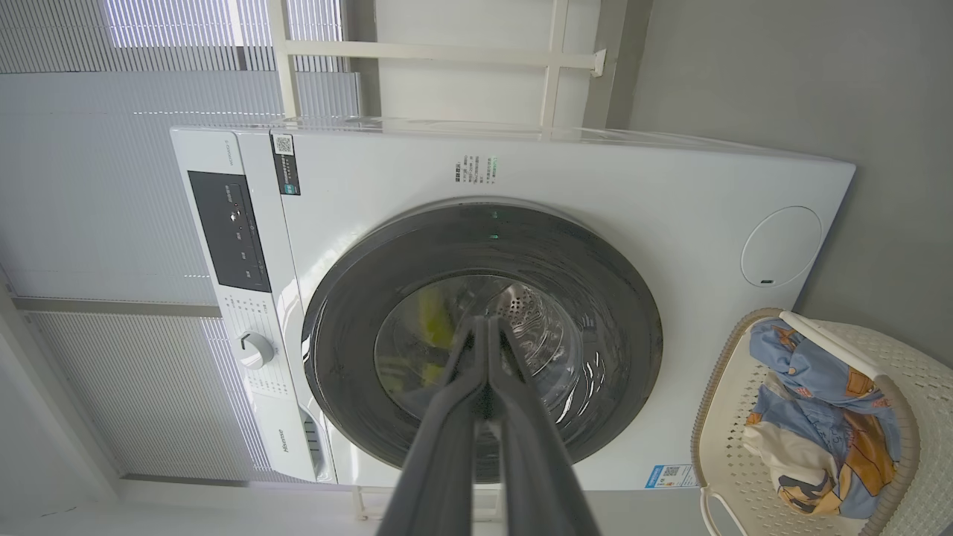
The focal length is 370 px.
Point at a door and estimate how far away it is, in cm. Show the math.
Position in the image: (626, 298)
Edge pixels: (302, 338), (661, 328)
Size in the image = sqrt((661 - 302)**2 + (338 - 328)**2) = 359 px
Physical size ~ 42.9 cm
Depth = focal length * physical size / size in the image = 370 * 42.9 / 359 = 44.2 cm
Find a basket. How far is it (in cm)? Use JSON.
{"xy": [715, 446], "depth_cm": 49.9}
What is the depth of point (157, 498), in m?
1.971
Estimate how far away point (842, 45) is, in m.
0.426
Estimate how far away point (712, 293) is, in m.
0.470
